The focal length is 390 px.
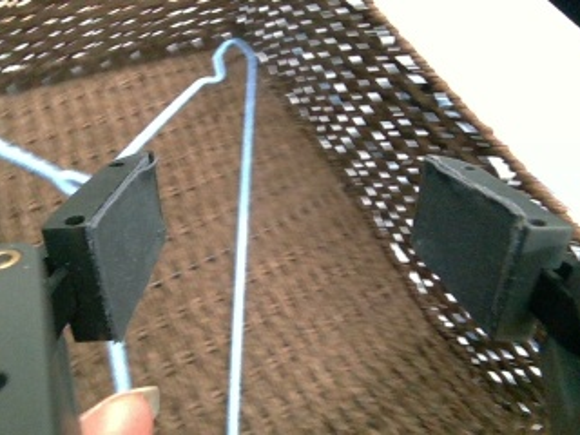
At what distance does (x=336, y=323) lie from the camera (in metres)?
0.251

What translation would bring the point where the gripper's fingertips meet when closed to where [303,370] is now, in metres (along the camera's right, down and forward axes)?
(0.009, 0.094, 0.122)

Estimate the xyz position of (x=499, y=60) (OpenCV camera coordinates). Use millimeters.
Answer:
(251, -189, 486)

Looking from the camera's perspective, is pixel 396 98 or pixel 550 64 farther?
pixel 550 64

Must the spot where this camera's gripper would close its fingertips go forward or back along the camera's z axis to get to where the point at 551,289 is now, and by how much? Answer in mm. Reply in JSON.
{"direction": "back", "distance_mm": 29}

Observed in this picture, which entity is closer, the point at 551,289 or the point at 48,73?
the point at 551,289

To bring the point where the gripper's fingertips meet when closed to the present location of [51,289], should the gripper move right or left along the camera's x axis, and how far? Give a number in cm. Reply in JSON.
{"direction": "left", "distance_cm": 4.2}

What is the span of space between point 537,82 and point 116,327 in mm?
558

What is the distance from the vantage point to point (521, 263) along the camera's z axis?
8.1cm

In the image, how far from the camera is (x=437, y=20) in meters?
0.491

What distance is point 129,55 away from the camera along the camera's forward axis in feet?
1.009

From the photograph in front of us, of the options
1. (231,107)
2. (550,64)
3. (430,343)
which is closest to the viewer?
(430,343)

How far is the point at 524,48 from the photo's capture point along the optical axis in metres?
0.523

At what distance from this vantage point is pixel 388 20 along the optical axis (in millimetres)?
227

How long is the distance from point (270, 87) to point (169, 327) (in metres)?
0.218

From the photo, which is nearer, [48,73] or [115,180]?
[115,180]

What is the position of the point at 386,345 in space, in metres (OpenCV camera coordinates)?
(0.061, 0.081, 0.254)

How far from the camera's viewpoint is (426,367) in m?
0.255

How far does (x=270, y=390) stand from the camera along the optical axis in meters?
0.219

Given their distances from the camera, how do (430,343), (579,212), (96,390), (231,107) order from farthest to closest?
(579,212)
(231,107)
(430,343)
(96,390)

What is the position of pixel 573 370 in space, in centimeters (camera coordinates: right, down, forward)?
(5.0, 2.7, 7.2)

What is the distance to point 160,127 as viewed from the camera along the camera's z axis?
28.3 cm

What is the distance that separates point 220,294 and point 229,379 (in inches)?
1.93

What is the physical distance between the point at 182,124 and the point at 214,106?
0.034 meters

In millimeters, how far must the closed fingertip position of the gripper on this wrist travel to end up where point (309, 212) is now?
180

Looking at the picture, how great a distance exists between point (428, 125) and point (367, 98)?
1.93 inches
